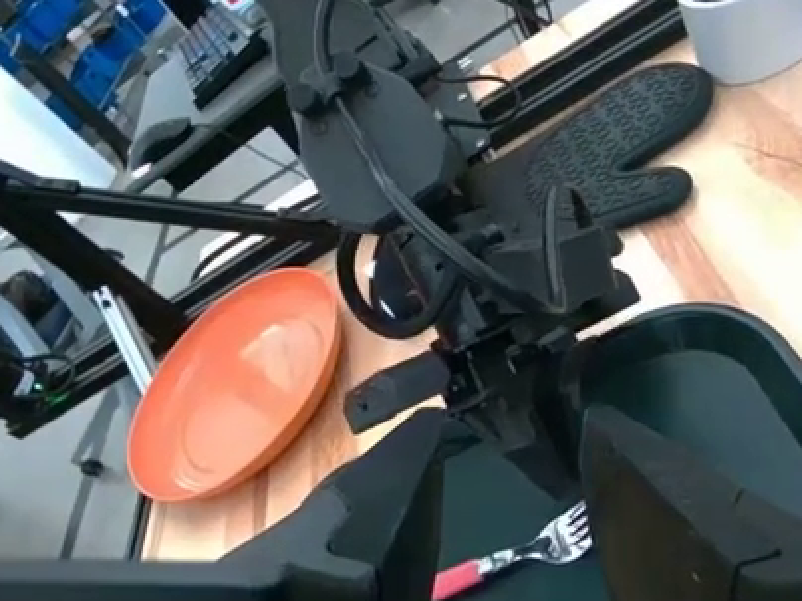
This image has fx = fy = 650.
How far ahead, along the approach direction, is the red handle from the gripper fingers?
Roughly 21.5 cm.
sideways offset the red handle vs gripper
0.6 cm to the left.
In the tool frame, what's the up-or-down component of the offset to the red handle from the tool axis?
22.2 cm down.
